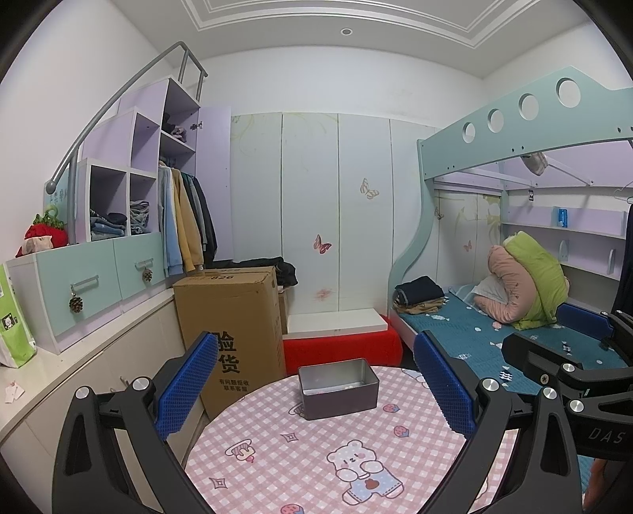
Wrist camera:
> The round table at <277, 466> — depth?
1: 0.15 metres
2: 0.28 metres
2
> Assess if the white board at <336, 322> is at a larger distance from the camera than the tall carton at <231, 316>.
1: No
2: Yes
2
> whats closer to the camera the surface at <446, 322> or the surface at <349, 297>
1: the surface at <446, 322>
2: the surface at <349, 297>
1
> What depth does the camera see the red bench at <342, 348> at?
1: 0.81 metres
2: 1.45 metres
2
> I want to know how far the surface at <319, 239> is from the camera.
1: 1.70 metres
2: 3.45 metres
1
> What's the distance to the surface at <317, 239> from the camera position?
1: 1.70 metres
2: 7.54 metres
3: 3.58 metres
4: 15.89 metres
1
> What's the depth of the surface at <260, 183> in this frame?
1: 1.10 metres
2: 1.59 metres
2
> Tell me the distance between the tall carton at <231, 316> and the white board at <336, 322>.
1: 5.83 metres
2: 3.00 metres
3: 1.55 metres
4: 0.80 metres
4
